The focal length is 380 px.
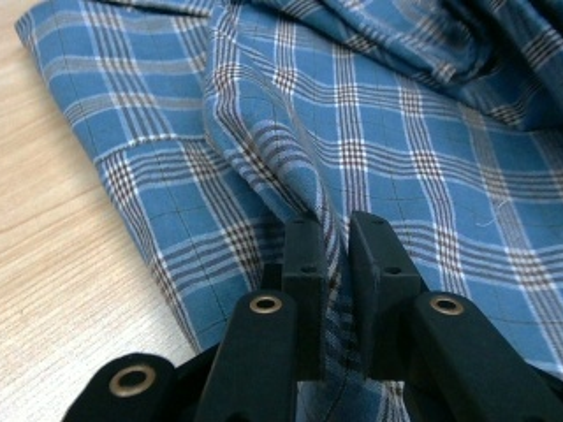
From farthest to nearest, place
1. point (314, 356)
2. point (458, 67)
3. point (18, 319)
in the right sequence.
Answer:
1. point (458, 67)
2. point (18, 319)
3. point (314, 356)

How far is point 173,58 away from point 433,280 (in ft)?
0.541

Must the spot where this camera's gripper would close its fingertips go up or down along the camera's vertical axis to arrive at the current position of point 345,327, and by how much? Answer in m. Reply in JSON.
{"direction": "down", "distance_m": 0.021}

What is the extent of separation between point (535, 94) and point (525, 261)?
0.293 ft

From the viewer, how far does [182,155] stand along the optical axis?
6.28 inches

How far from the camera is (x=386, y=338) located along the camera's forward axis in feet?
0.248

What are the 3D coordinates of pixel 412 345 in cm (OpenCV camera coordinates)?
(2.5, 2.5, 7.0)

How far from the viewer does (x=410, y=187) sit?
160mm

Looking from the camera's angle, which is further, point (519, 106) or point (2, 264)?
point (519, 106)

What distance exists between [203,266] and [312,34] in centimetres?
15.6

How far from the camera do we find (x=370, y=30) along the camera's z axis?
19.9cm

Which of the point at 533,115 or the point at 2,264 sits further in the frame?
the point at 533,115

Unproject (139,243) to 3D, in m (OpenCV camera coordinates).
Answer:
(-0.048, 0.011, 0.131)

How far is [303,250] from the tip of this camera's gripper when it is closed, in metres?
0.030

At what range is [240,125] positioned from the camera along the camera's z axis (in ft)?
0.431

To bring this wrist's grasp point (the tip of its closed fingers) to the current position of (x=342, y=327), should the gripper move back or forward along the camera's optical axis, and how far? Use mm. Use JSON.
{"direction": "back", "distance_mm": 20}

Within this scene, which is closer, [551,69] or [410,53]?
[551,69]

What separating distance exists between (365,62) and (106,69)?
0.131 meters

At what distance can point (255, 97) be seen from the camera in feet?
0.467

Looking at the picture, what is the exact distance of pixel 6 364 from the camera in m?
0.131

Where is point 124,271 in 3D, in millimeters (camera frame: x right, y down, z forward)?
(-61, 24, 150)

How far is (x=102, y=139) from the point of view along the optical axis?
16.1cm

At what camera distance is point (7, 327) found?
138mm

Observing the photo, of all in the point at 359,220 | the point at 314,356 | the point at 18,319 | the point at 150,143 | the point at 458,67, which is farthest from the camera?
the point at 458,67

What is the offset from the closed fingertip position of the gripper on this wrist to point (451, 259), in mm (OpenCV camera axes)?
(46, 10, 19)

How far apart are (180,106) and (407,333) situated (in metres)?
0.147

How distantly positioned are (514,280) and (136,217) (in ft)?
0.436
